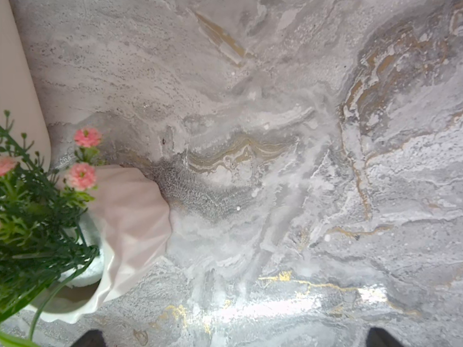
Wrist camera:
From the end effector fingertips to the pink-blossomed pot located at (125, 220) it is 111 mm.
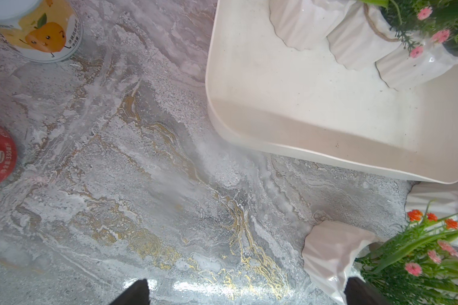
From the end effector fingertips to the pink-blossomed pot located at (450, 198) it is 345 mm.
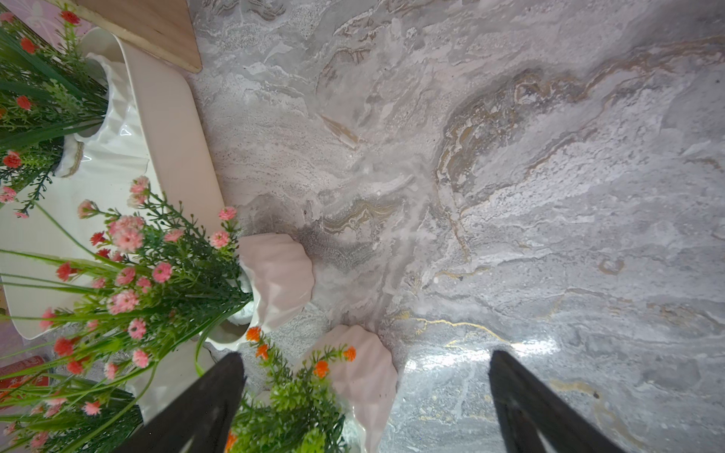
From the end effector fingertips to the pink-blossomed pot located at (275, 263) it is 152 mm.
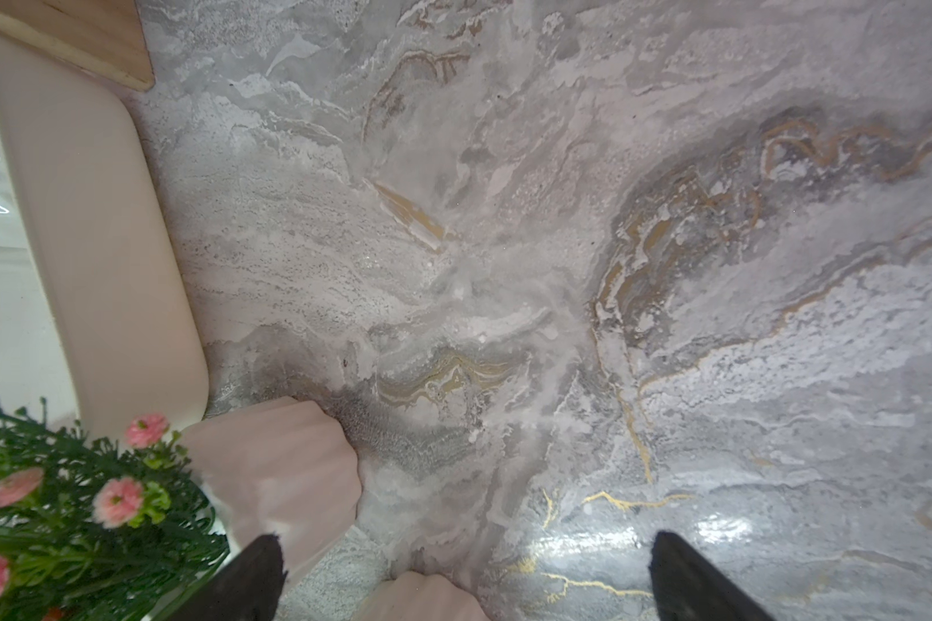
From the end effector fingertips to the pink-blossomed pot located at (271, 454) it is 124 mm.
